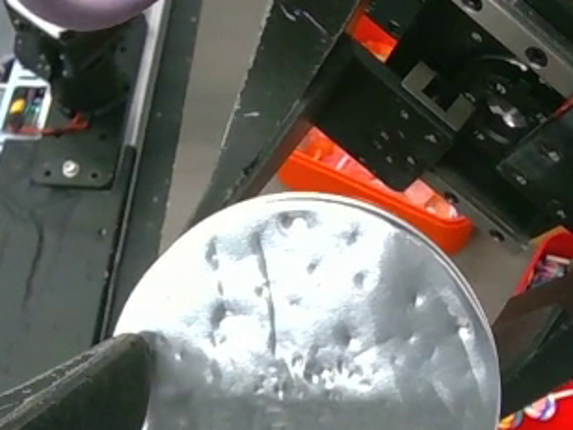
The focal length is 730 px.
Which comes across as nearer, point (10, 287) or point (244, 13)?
point (10, 287)

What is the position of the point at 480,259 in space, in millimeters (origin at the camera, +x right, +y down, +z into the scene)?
(165, 38, 604)

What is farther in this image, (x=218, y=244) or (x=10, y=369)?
(x=10, y=369)

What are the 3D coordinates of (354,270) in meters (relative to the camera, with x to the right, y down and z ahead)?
(0.014, 0.012, 0.150)

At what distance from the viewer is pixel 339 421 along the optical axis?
0.151 meters

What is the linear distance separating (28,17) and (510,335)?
0.489 metres

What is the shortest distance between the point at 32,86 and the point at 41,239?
0.164 meters

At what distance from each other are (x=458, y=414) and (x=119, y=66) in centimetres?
60.5

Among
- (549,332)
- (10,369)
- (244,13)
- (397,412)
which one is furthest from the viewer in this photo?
(244,13)

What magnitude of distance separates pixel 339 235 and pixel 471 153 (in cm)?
9.4

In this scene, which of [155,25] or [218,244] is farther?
[155,25]

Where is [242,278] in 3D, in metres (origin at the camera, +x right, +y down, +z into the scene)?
(-0.009, 0.013, 0.152)

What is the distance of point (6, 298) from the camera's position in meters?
0.614

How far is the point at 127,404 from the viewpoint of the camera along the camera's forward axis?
13.7cm

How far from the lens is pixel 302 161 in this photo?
61.0 centimetres

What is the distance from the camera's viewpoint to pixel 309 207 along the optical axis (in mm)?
150

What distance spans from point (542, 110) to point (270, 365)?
0.101 metres

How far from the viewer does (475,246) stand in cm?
61.0

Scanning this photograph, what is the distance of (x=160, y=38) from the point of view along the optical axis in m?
0.749

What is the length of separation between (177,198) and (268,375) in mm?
514

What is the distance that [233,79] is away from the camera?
0.716 m

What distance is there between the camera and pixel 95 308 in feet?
1.992

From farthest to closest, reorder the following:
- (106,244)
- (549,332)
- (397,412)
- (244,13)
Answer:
(244,13), (106,244), (549,332), (397,412)
